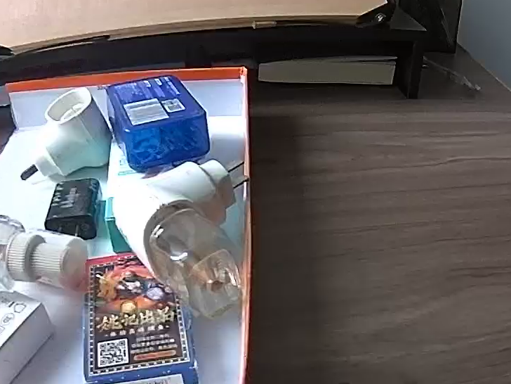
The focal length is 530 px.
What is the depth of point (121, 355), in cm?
26.4
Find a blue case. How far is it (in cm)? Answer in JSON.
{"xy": [156, 119], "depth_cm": 34.2}
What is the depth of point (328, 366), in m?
0.280
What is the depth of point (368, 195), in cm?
38.4
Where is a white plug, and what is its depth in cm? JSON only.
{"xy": [71, 133], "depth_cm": 38.0}
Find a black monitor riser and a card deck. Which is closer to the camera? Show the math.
Black monitor riser: pixel (181, 53), depth ~ 46.0 cm
Card deck: pixel (135, 327), depth ~ 27.6 cm
Comparison: 27.6 < 46.0
Answer: card deck
